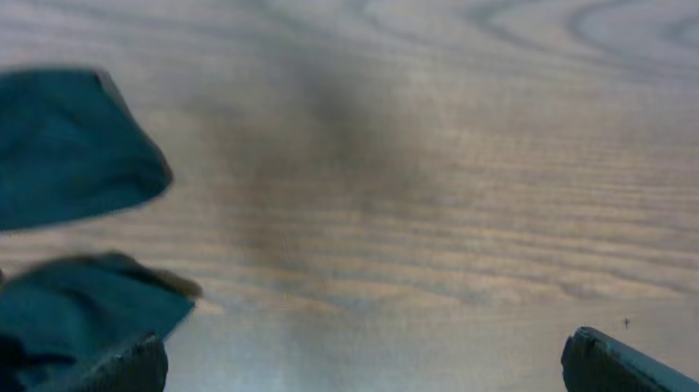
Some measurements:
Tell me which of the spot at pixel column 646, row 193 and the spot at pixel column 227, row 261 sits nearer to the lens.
the spot at pixel column 227, row 261

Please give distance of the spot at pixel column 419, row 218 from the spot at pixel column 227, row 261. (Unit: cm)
13.9 centimetres

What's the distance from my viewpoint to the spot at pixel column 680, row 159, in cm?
35.3 centimetres

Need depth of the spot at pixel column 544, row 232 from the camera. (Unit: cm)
32.0 centimetres

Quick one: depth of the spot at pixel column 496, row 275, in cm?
30.6 centimetres

